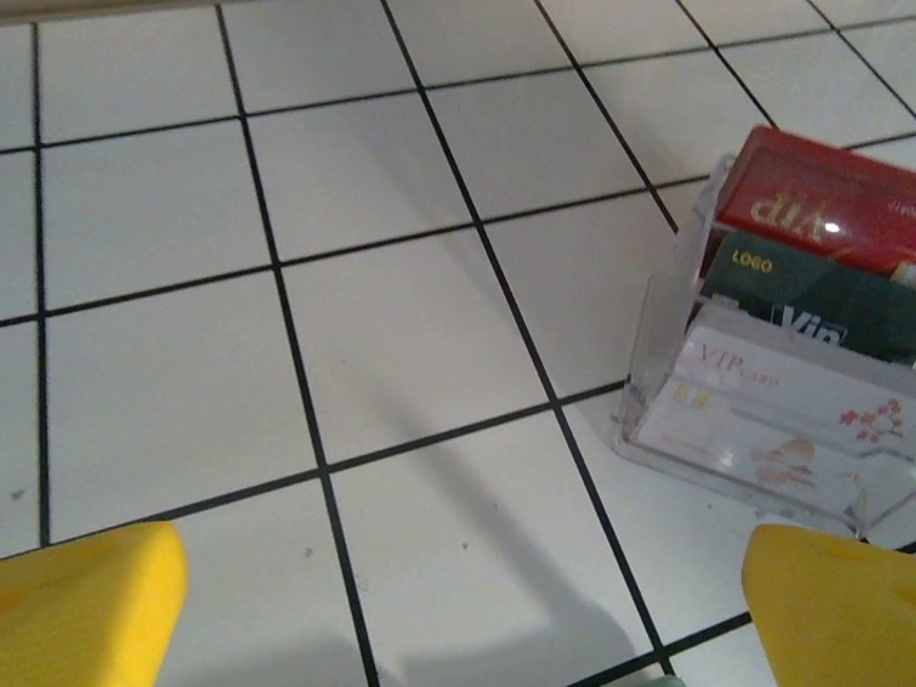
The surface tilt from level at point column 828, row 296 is 36 degrees.
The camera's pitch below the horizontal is 62 degrees.
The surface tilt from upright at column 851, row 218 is 53 degrees.
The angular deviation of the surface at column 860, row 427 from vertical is 46 degrees.
